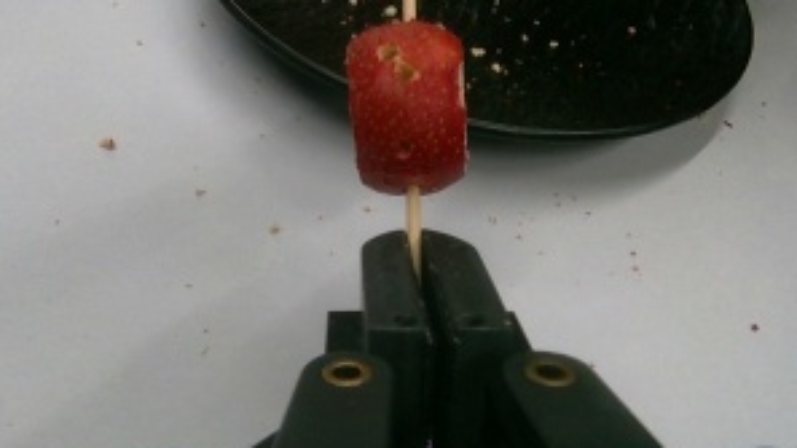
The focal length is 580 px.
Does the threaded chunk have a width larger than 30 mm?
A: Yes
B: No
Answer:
B
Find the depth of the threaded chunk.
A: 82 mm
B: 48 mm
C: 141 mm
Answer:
A
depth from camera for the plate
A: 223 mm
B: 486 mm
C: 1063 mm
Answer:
A
